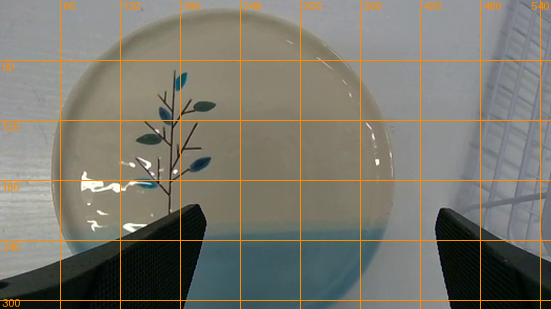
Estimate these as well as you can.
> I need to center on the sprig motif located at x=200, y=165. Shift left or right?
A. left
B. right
A
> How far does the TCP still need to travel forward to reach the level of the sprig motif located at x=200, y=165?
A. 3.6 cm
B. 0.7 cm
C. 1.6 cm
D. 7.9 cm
D
